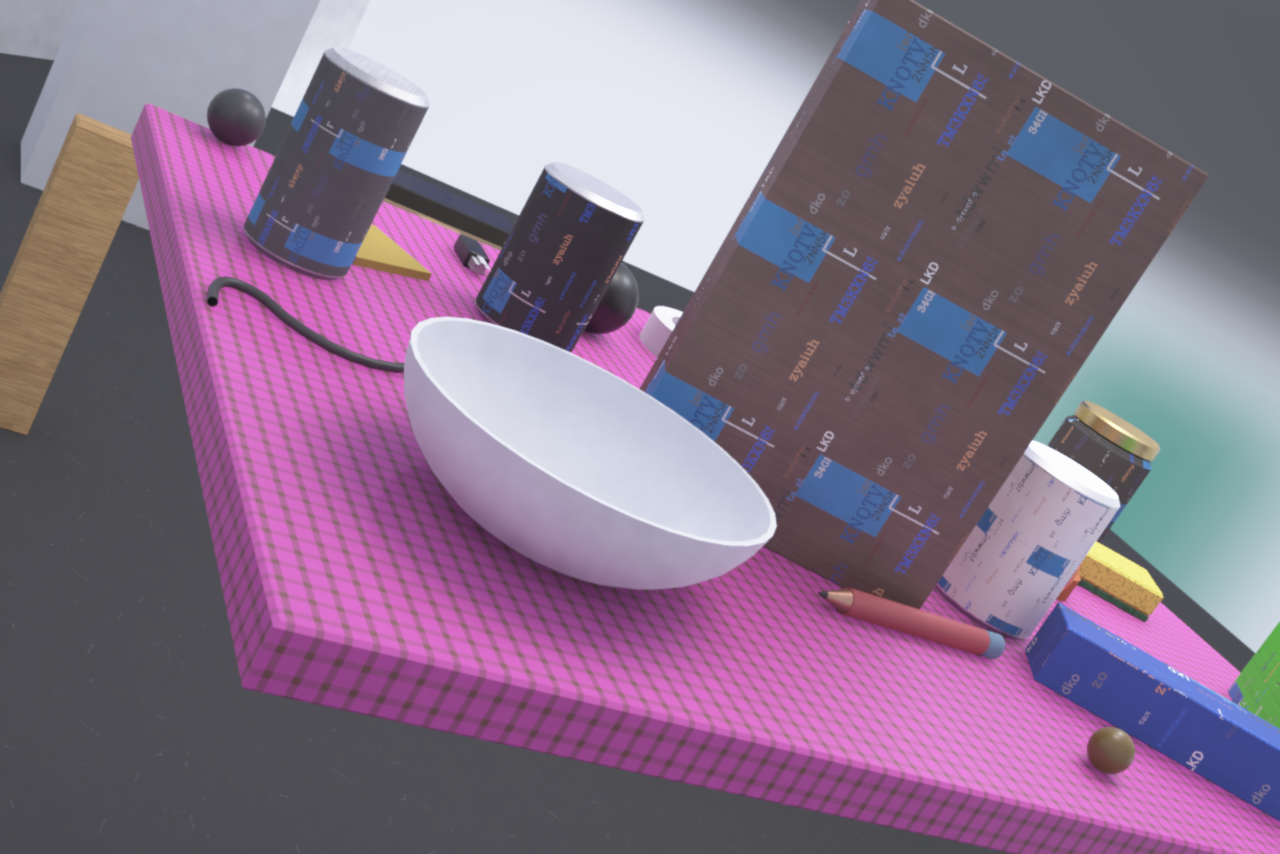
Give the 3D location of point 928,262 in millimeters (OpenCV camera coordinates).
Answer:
(155, -89, 779)

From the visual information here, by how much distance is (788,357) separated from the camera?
79.6 centimetres

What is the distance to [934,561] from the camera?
0.83 metres

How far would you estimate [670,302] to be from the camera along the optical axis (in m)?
5.85

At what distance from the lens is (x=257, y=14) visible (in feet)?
10.83

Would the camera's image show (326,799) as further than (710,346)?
Yes

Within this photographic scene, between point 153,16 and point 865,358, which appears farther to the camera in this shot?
point 153,16

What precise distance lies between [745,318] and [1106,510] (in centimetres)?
27.4

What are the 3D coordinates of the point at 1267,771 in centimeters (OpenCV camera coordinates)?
(37.4, 20.5, 86.2)

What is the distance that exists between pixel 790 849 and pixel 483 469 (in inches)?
76.44

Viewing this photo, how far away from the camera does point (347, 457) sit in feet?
2.12

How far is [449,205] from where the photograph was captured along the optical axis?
3622 millimetres

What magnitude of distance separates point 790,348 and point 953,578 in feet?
0.72

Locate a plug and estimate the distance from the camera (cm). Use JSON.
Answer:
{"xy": [472, 255], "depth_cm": 104.6}

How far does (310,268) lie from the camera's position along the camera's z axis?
0.84 m

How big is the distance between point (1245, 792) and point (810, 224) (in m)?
0.44

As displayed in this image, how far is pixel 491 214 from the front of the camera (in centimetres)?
378.1
